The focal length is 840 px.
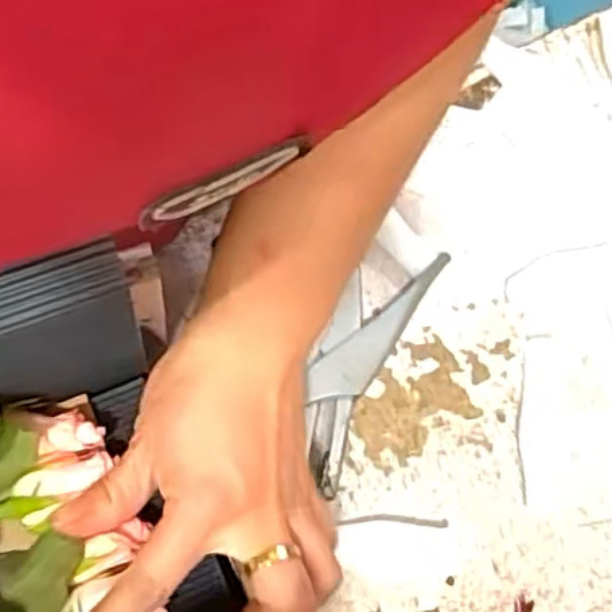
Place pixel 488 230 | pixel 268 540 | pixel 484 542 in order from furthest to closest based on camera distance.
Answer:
pixel 488 230 → pixel 484 542 → pixel 268 540

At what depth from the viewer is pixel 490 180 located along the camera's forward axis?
0.49 meters

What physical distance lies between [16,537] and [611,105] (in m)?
0.40

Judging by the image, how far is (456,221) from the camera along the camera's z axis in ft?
1.56

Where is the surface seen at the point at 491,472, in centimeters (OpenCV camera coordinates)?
(9.5, 8.7, 44.4)

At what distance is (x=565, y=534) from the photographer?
44.2 centimetres

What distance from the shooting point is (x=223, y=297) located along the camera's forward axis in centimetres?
31.9

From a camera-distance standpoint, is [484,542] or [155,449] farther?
[484,542]

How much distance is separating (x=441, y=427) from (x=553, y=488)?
64 mm

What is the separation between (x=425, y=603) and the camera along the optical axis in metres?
0.42

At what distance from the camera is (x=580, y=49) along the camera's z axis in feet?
1.71

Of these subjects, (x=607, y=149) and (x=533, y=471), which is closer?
(x=533, y=471)

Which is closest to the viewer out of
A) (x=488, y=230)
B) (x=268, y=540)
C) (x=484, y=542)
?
(x=268, y=540)

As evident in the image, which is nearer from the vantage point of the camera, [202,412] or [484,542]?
[202,412]

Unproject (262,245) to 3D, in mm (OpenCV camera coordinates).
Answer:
(-17, -22, 314)

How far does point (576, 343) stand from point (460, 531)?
12.0 cm

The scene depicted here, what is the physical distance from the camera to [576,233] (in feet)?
1.60

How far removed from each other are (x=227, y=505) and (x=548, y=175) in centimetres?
29.1

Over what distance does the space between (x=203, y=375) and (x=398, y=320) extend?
0.483 ft

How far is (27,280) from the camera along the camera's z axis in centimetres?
24.0

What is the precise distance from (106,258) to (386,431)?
23.8cm

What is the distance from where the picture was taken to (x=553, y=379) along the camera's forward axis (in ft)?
1.52

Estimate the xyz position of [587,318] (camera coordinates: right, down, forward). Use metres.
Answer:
(0.151, 0.007, 0.474)
